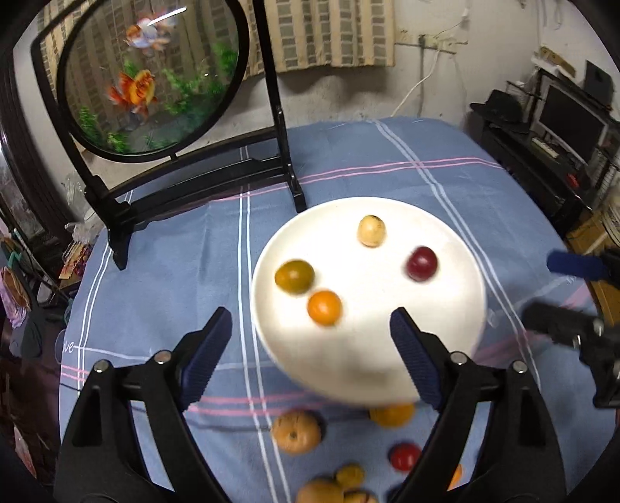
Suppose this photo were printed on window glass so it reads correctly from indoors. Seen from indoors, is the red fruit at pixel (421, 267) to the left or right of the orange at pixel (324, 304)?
right
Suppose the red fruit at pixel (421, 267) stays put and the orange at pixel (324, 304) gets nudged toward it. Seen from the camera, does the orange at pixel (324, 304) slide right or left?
right
